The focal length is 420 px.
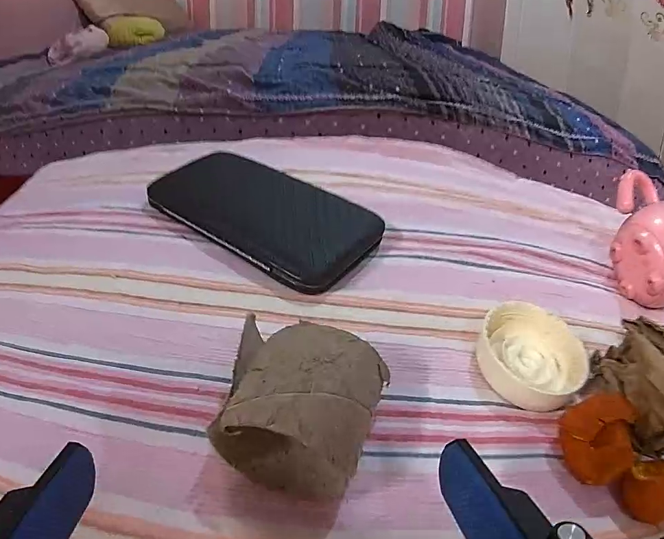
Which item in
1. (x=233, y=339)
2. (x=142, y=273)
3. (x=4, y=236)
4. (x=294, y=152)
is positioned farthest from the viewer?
(x=294, y=152)

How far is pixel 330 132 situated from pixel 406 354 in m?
0.634

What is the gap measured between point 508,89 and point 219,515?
100.0cm

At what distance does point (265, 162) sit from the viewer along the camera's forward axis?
32.6cm

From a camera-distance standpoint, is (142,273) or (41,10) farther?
(41,10)

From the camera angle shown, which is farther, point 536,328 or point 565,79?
point 565,79

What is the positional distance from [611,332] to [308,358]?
0.205 metres

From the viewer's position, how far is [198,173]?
28.6cm

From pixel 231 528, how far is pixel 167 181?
9.18 inches

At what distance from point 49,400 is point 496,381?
0.648 ft

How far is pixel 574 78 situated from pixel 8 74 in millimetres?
2488

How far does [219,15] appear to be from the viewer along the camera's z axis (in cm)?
227.1

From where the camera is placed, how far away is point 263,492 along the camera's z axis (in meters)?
0.130

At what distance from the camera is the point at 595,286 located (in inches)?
10.31

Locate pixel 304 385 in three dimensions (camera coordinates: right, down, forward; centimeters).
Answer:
(-0.9, 3.7, 13.3)

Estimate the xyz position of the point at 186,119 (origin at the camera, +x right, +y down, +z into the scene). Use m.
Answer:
(-0.261, -0.291, 0.734)

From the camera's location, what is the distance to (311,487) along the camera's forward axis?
0.125m

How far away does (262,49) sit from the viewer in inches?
38.93

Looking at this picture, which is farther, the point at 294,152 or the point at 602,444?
the point at 294,152

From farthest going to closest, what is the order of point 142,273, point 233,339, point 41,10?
point 41,10, point 142,273, point 233,339

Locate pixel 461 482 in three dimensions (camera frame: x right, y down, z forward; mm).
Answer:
(36, 53, 97)

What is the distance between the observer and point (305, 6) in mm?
2250

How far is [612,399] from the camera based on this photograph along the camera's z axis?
15.0cm
